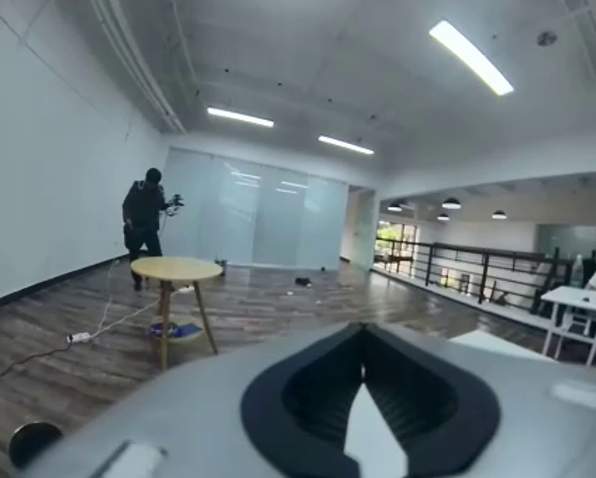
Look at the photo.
Q1. Between point (321, 75) and point (192, 176), what's closest to the camera?
[A] point (321, 75)
[B] point (192, 176)
A1. [A]

Q2. Compute the depth of point (382, 199) in camera coordinates.
[A] 2178 cm
[B] 4346 cm
[C] 1091 cm
[D] 547 cm
A2. [D]

Q3. Calculate the distance from point (382, 199) to point (192, 176).
[A] 245 cm
[B] 473 cm
A3. [B]

Q4. the depth at point (243, 168)?
[A] 482 cm
[B] 971 cm
A4. [A]

Q5. What's the range from the camera to point (410, 213)?
[A] 1088 cm
[B] 536 cm
A5. [B]

Q6. What's the additional depth of point (321, 174) compared with point (251, 62)?
[A] 207 cm
[B] 291 cm
[C] 410 cm
[D] 578 cm
A6. [A]

Q7. How long would a straight line from point (321, 174) to point (243, 168) be?
[A] 344 cm
[B] 188 cm
[C] 103 cm
[D] 626 cm
A7. [B]

